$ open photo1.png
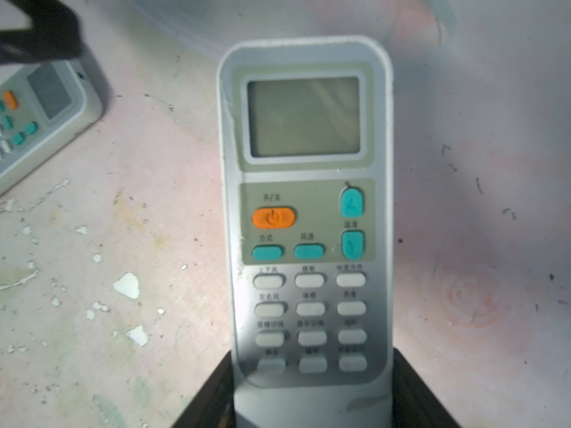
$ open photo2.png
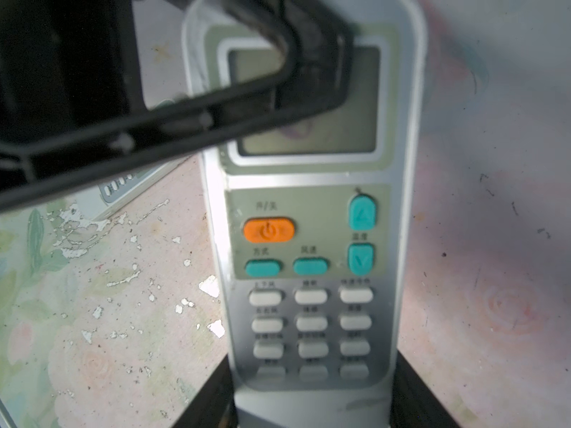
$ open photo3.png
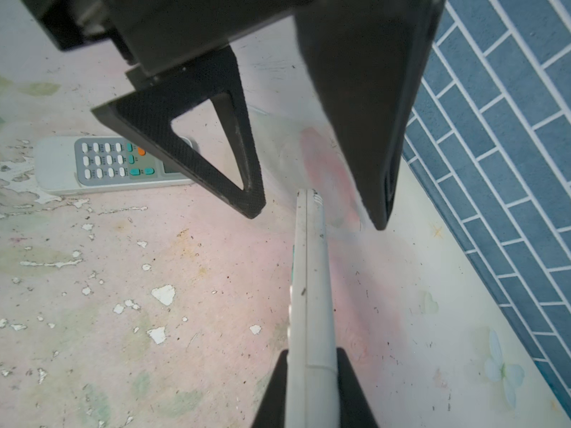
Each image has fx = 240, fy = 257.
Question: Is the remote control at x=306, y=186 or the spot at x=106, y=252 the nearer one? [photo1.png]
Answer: The remote control at x=306, y=186.

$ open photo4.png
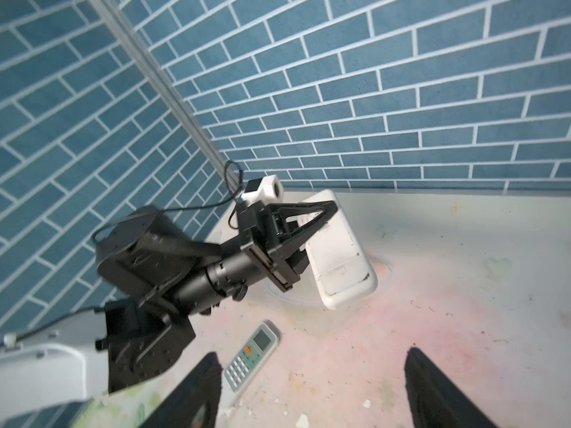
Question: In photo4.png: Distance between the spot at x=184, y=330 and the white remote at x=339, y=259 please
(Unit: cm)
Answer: 17.8 centimeters.

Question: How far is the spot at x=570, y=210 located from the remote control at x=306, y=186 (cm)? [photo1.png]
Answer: 18.3 centimeters.

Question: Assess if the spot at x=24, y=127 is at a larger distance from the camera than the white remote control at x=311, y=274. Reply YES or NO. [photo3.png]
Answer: YES.

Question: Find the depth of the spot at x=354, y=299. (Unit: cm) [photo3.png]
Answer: 32.9 centimeters.

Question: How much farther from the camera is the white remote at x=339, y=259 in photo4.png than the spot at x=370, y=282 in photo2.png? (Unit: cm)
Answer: 16.5 centimeters.

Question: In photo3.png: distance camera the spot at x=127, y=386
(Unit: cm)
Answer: 22.4 centimeters.

